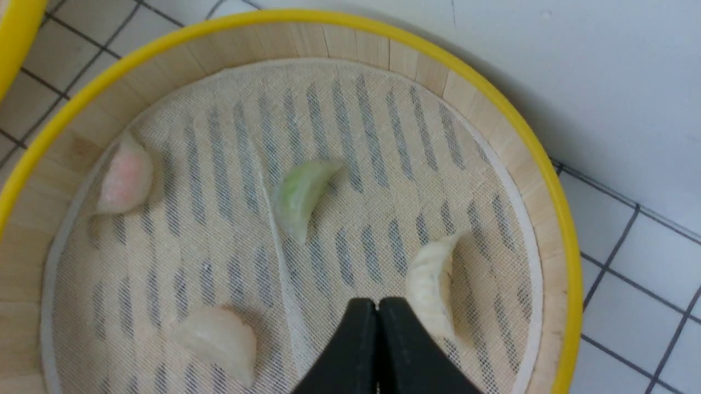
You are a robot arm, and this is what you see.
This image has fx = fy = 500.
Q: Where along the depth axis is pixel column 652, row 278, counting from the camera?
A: 10.4 inches
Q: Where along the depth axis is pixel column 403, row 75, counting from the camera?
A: 10.1 inches
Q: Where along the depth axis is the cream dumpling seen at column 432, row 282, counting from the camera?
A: 9.4 inches
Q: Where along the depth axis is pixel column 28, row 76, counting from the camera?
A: 12.0 inches
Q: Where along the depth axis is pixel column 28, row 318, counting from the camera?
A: 9.0 inches
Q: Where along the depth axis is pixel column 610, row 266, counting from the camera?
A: 10.5 inches
